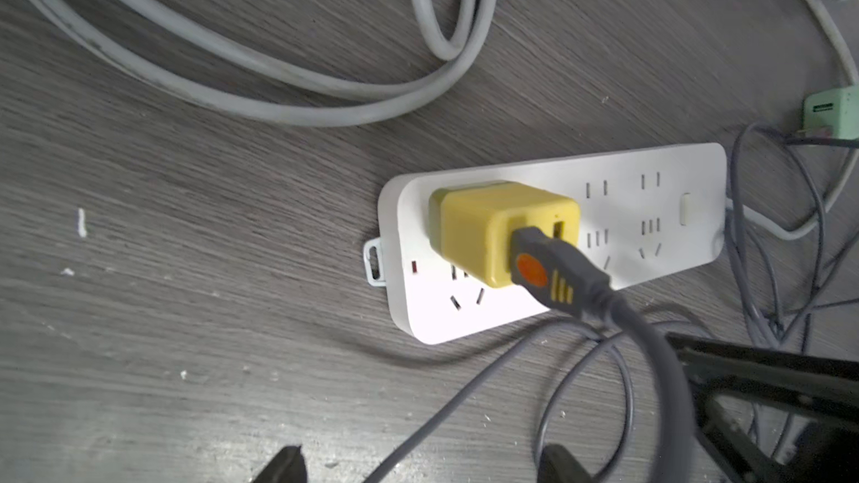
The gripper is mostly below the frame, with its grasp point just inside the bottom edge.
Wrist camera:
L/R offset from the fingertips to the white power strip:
right: 135 millimetres
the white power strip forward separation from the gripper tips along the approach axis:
143 millimetres
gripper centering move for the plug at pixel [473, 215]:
right: 19 millimetres; up: 45 millimetres
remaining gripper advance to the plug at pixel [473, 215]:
54 millimetres
